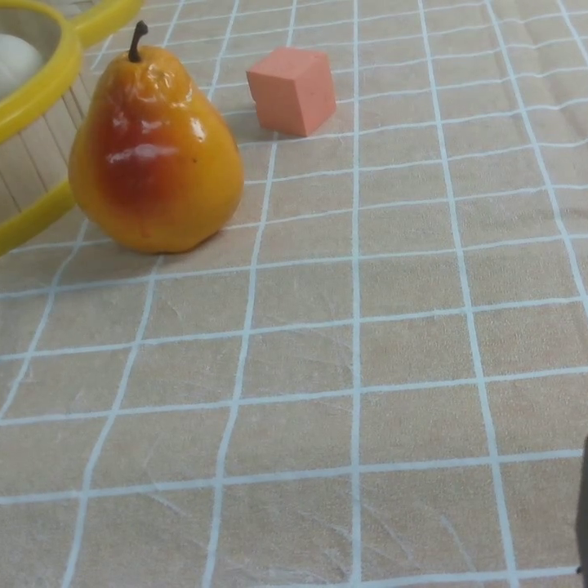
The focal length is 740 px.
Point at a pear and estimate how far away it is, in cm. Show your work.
Location: (154, 156)
Edge pixels: (85, 215), (207, 98)
Span in the image = sqrt((207 - 85)**2 + (215 - 98)**2) = 169 px
Real span ~ 7.8 cm
Distance from the camera = focal length * real span / span in the image = 740 * 7.8 / 169 = 34.2 cm
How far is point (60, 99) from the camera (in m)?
0.396
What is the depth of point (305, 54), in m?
0.433
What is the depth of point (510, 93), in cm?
44.9
